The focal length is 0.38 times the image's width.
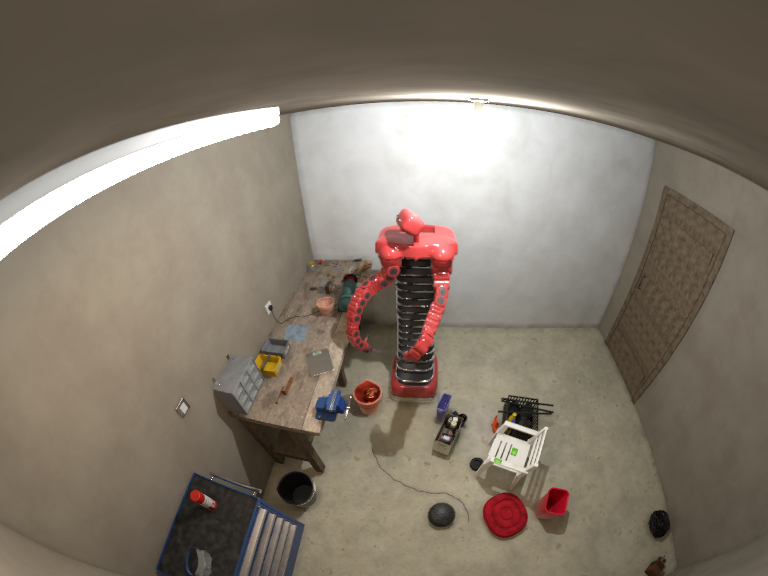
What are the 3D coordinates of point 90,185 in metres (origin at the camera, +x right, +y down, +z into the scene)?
(-0.433, -0.151, 0.254)

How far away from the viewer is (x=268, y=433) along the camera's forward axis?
83.09 inches

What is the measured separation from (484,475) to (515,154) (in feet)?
9.104

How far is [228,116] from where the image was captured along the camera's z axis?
55.9cm

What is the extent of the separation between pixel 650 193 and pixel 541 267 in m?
1.549

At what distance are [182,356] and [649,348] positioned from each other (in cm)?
387.7

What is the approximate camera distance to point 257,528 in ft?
3.307

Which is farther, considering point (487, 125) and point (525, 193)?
point (525, 193)

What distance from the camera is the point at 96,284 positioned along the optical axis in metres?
0.745

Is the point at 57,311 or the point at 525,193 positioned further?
the point at 525,193

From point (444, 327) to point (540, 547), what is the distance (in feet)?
8.660

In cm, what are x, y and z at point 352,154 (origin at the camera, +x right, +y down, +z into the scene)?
(-28.6, -121.1, 245.0)

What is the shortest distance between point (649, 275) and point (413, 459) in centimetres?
295.9

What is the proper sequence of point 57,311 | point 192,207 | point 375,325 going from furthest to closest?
point 375,325 > point 192,207 > point 57,311

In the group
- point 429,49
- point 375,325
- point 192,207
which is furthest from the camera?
point 375,325

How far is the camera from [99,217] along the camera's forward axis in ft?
2.402

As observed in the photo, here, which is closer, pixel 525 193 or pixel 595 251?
pixel 525 193

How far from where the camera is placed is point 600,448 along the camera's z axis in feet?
6.289

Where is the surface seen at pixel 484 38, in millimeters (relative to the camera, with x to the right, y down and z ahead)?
(63, -156, 128)

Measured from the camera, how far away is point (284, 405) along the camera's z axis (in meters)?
1.666

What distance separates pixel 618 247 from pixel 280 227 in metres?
3.536

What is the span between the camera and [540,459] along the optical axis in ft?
6.537

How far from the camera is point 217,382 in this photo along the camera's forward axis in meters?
1.517
